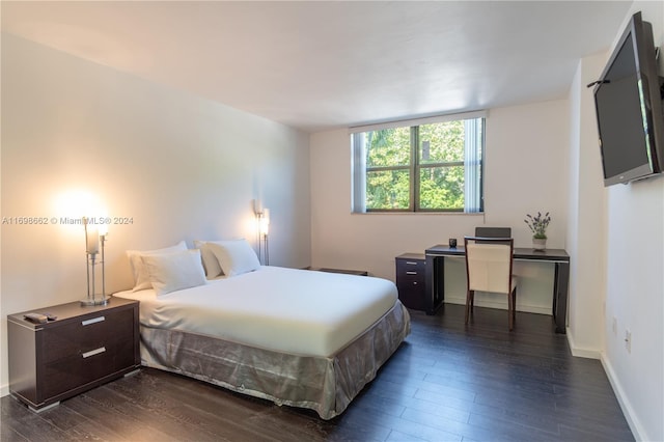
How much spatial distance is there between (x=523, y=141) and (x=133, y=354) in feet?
15.6

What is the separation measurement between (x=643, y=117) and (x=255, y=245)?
4.03 m

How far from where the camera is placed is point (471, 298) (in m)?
4.12

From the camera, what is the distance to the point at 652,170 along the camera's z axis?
1.62 m

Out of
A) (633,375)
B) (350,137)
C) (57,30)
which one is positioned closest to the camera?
(633,375)

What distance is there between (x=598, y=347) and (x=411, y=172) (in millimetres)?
3011

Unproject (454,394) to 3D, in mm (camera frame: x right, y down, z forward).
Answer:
(859, 1214, 2414)

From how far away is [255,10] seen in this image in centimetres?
214

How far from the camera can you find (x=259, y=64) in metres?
2.96

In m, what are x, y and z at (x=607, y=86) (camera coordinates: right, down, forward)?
(1.74, -0.85, 2.18)

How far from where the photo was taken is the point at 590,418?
2.11 meters

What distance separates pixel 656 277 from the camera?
171 centimetres

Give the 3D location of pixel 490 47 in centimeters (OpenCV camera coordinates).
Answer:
(123, -135, 269)

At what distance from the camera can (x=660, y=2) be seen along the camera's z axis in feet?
5.66

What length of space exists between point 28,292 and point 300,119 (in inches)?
139

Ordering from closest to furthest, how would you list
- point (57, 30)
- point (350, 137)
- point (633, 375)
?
point (633, 375), point (57, 30), point (350, 137)

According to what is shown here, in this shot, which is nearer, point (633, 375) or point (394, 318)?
point (633, 375)

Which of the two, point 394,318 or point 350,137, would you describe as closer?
point 394,318

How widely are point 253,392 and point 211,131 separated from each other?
2.87m

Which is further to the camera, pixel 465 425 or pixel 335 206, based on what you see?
pixel 335 206

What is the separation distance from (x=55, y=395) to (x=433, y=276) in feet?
12.2

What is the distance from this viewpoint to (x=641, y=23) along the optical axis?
165 cm

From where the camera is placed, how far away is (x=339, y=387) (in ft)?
7.11
